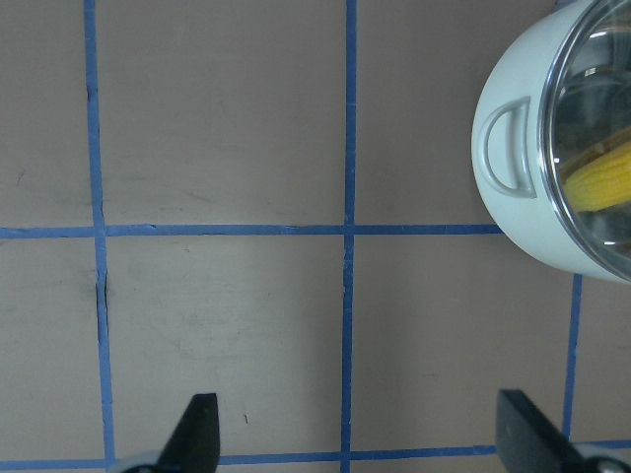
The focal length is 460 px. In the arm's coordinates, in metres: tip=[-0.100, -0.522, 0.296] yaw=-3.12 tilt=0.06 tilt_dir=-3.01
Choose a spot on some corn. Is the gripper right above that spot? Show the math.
Corn: pixel (598, 186)
Going straight down, the gripper lands at: (313, 266)
Error right in the picture ≈ 0.231 m
Error up in the picture ≈ 0.077 m
Picture right, in the arm's axes = (cos(yaw), sin(yaw)) = (cos(-3.12), sin(-3.12)) = (-1.000, -0.022)
Picture up, in the arm's axes = (-sin(yaw), cos(yaw)) = (0.022, -1.000)
Move = error right × picture right + error up × picture up = 0.231 × (-1.000, -0.022) + 0.077 × (0.022, -1.000) = (-0.229, -0.082) m
Goal = tip + move = (-0.100, -0.522) + (-0.229, -0.082) = (-0.329, -0.604) m
Distance to move = √((-0.229)² + (-0.082)²) = 0.243 m
Lined up (within 0.02 m)? 0.243 ≥ 0.02, so no
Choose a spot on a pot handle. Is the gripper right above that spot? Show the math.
Pot handle: pixel (518, 107)
Going straight down, the gripper lands at: (313, 266)
Error right in the picture ≈ 0.143 m
Error up in the picture ≈ 0.133 m
Picture right, in the arm's axes = (cos(yaw), sin(yaw)) = (cos(-3.12), sin(-3.12)) = (-1.000, -0.022)
Picture up, in the arm's axes = (-sin(yaw), cos(yaw)) = (0.022, -1.000)
Move = error right × picture right + error up × picture up = 0.143 × (-1.000, -0.022) + 0.133 × (0.022, -1.000) = (-0.140, -0.136) m
Goal = tip + move = (-0.100, -0.522) + (-0.140, -0.136) = (-0.240, -0.658) m
Distance to move = √((-0.140)² + (-0.136)²) = 0.195 m
Lined up (within 0.02 m)? 0.195 ≥ 0.02, so no
